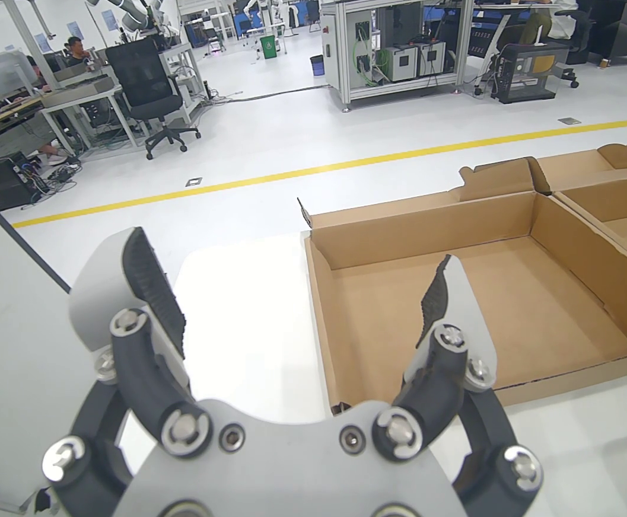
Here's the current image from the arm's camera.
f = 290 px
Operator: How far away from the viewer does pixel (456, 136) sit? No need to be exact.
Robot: about 2.18 m
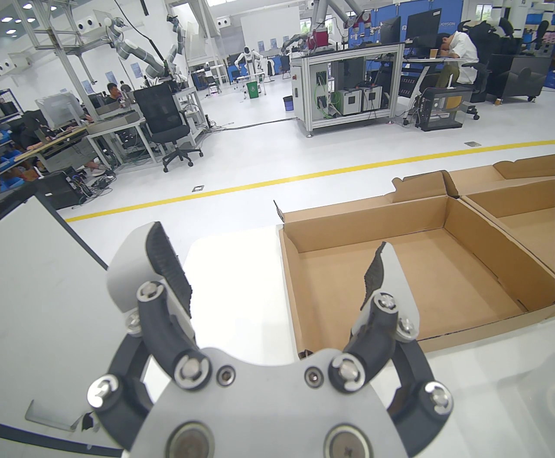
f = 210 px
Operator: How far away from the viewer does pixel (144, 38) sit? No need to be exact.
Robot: about 3.13 m
